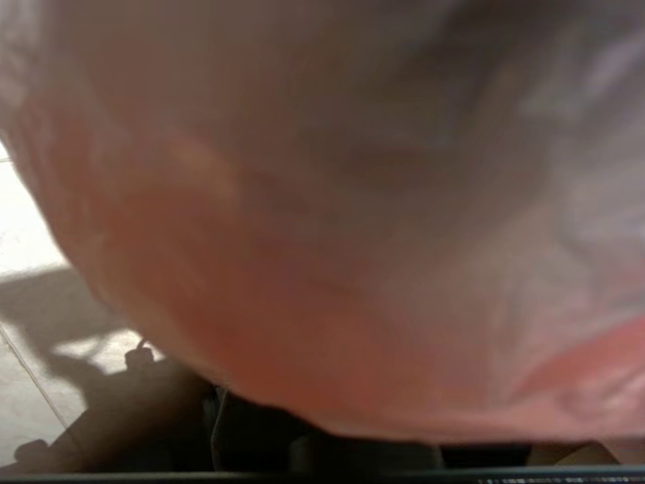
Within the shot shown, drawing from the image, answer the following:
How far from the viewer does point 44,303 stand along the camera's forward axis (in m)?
0.369

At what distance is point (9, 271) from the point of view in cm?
33.9

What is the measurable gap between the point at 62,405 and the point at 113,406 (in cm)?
5.3

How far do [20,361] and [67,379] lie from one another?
51mm

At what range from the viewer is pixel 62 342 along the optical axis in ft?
1.311

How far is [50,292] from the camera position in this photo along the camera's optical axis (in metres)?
0.365

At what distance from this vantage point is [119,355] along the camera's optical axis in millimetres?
440

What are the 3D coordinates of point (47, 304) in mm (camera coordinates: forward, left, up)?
(371, 247, -55)

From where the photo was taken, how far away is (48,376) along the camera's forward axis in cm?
41.6

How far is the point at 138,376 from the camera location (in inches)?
18.38

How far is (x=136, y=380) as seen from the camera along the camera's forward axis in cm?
47.0

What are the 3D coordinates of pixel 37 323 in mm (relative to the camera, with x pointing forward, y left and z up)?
(377, 260, -74)

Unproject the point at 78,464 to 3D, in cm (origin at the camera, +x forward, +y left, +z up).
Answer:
(50.9, 30.1, -27.3)

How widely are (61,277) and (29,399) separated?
0.527 feet

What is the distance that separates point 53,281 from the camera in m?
0.361
